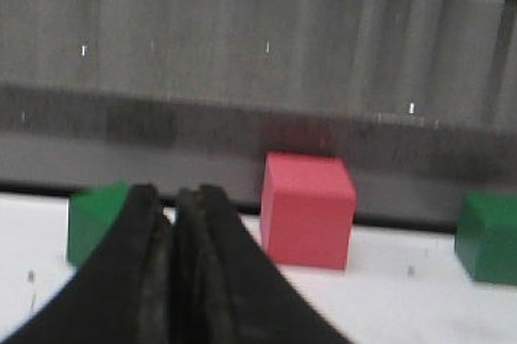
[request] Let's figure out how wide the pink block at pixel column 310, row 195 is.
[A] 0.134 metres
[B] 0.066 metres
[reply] B
